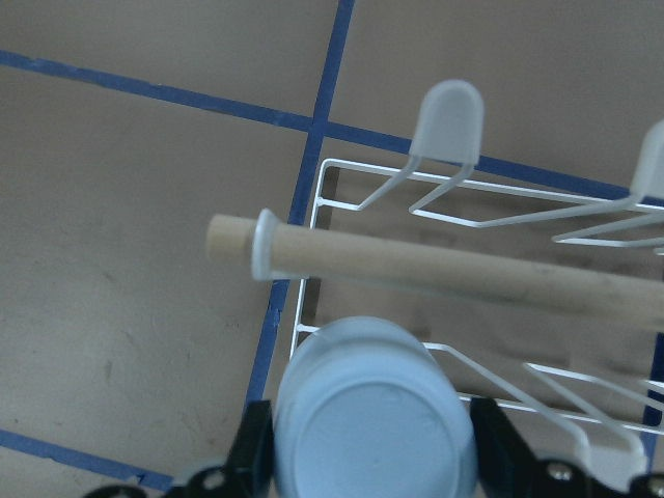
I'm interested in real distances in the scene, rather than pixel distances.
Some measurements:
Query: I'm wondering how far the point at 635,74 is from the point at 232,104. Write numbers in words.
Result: twenty-six centimetres
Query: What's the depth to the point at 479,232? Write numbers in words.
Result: thirty centimetres
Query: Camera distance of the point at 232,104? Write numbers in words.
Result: thirty-one centimetres
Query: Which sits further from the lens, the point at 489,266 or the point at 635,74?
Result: the point at 635,74
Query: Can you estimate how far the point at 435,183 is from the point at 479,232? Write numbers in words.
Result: four centimetres
